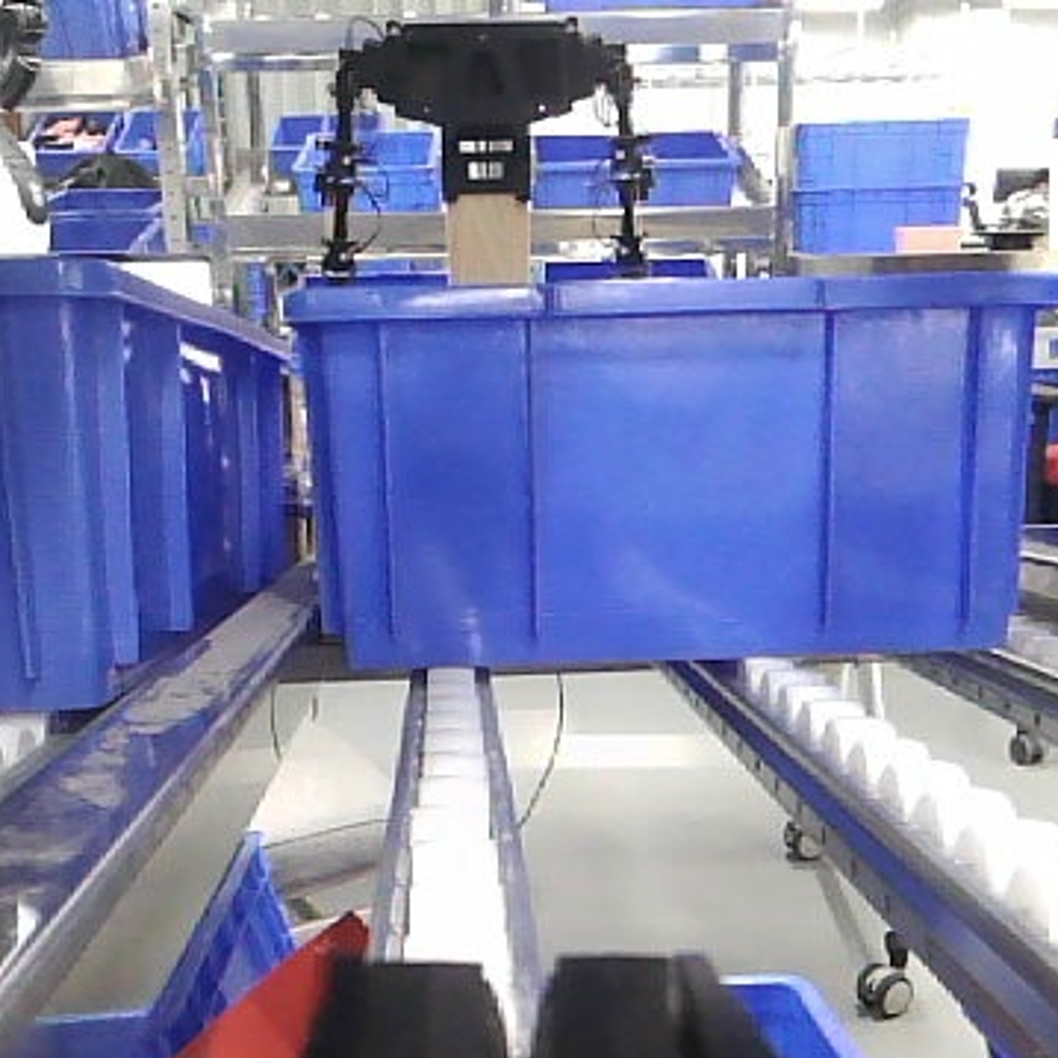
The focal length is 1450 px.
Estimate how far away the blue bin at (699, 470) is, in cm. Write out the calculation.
Actual span: about 33.0 cm
Endpoints: (320, 473), (1024, 469)
Span in the image = sqrt((1024 - 320)^2 + (473 - 469)^2) = 704 px
Distance from the camera = focal length * actual span / span in the image = 1450 * 33.0 / 704 = 68.0 cm
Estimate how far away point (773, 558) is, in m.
0.687
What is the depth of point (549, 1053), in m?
0.100
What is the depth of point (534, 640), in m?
0.679
